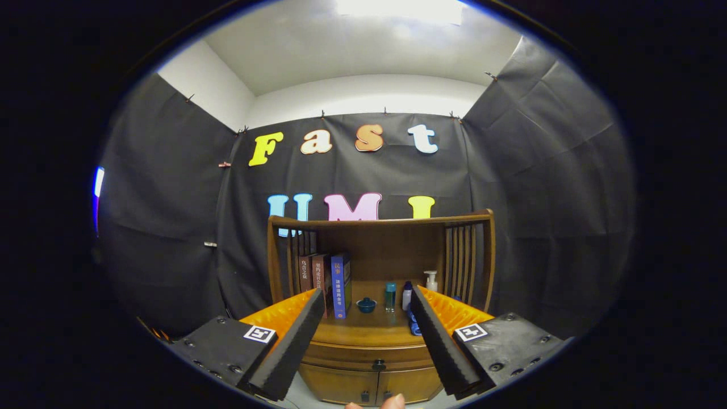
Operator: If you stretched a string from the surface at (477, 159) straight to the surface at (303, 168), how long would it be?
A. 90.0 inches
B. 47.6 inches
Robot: B
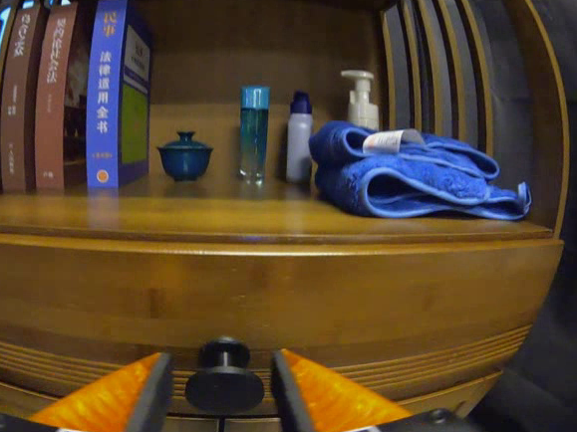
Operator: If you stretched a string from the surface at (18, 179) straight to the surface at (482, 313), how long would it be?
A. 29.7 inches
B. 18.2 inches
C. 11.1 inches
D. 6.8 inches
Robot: B
